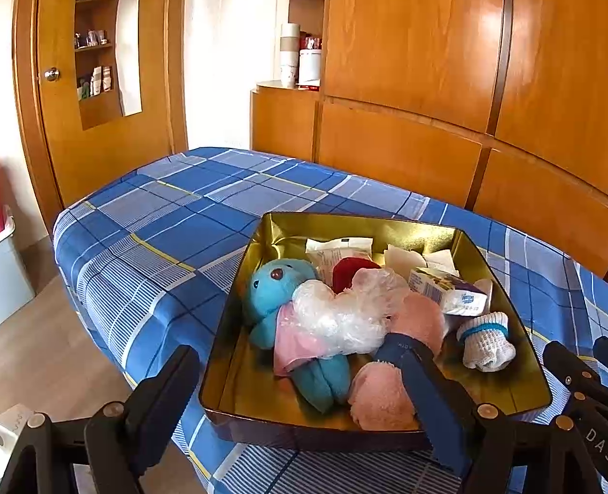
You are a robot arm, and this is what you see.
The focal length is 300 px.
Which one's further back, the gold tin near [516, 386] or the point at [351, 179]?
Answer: The point at [351, 179]
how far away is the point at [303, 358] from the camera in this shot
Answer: 22.0 centimetres
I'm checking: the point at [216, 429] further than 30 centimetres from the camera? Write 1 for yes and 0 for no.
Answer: 0
